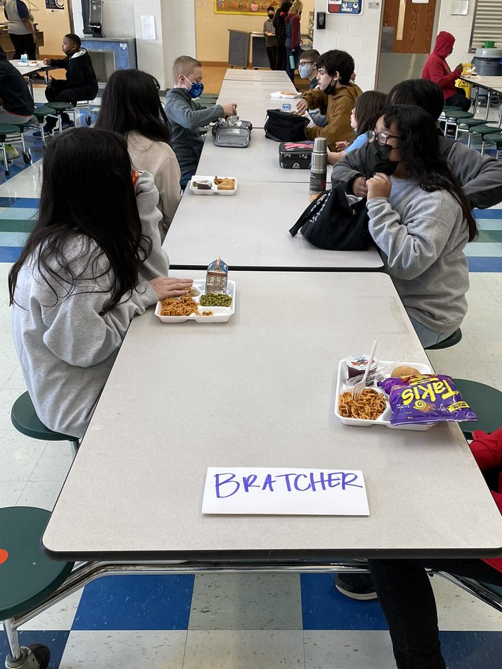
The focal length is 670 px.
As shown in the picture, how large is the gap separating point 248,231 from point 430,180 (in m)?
0.75

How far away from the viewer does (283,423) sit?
144 centimetres

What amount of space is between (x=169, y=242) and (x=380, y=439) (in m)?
1.35

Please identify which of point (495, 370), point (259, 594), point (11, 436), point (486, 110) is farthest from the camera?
point (486, 110)

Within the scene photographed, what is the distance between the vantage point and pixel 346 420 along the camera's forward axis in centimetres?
142

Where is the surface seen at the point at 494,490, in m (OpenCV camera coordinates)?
(0.60, 0.38, 1.63)

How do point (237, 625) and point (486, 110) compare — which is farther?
point (486, 110)

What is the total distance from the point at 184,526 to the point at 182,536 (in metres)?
0.03

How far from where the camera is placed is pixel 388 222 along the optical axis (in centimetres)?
217

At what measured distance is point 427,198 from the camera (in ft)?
7.12

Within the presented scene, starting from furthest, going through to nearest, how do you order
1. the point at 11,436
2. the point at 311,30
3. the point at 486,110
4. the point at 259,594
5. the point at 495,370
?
1. the point at 311,30
2. the point at 486,110
3. the point at 495,370
4. the point at 11,436
5. the point at 259,594

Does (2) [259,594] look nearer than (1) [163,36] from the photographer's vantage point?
Yes

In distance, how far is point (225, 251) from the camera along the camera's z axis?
7.87 feet

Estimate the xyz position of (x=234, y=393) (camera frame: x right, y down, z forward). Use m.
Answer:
(-0.04, 0.13, 1.54)

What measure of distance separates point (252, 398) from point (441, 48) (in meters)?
7.29

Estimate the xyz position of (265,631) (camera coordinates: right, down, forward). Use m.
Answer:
(0.04, 0.81, 1.83)

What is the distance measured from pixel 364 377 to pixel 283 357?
0.83 ft

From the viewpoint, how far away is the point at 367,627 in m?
1.85

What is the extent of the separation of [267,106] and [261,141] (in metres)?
1.33

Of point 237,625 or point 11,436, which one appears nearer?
point 237,625

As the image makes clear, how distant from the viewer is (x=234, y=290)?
6.60ft

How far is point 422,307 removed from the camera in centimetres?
235

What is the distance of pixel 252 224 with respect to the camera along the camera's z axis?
2.70 m
